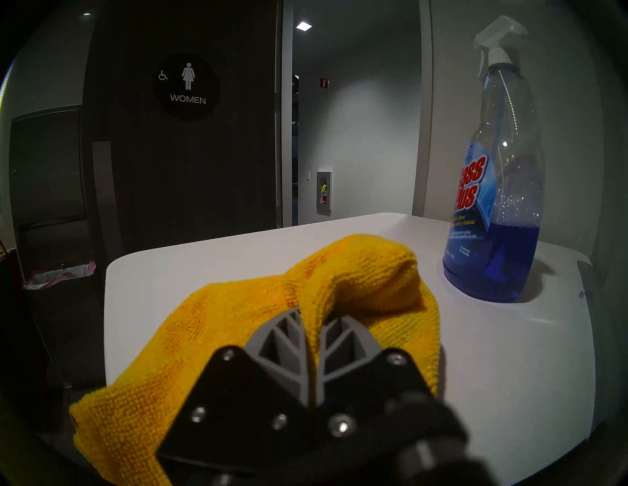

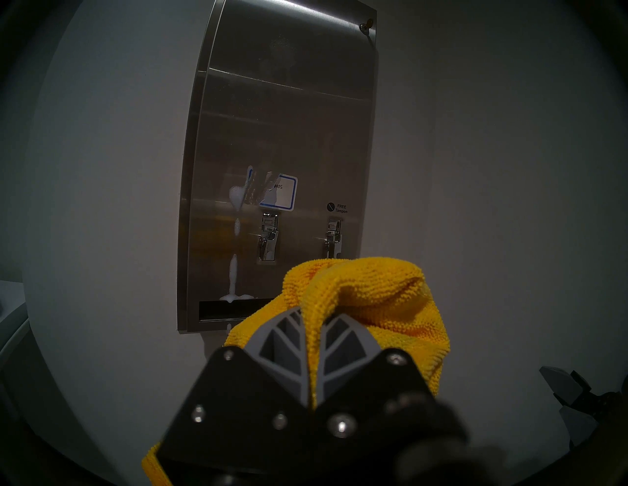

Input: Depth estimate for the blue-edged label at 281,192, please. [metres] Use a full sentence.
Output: The distance between the lens and the blue-edged label at 281,192 is 0.40 meters.
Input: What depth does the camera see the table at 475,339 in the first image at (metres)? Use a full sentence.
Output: The camera depth at the table at 475,339 in the first image is 0.15 meters.
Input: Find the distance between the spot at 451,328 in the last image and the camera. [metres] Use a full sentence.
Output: The spot at 451,328 in the last image appears at a camera distance of 0.58 meters.
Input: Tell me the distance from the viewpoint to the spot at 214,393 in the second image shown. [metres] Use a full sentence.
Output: The distance from the camera to the spot at 214,393 in the second image shown is 0.06 meters.
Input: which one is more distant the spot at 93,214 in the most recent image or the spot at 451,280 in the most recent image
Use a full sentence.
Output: Of the spot at 93,214 in the most recent image and the spot at 451,280 in the most recent image, the one with the larger depth is the spot at 451,280 in the most recent image.
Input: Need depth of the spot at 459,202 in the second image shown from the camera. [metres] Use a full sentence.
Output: In camera coordinates, the spot at 459,202 in the second image shown has a depth of 0.57 meters.
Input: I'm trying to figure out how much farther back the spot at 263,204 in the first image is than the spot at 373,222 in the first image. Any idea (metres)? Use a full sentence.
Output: The difference in camera distance, the spot at 263,204 in the first image minus the spot at 373,222 in the first image, is 0.82 meters.
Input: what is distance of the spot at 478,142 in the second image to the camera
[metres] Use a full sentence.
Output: The depth of the spot at 478,142 in the second image is 0.52 meters.
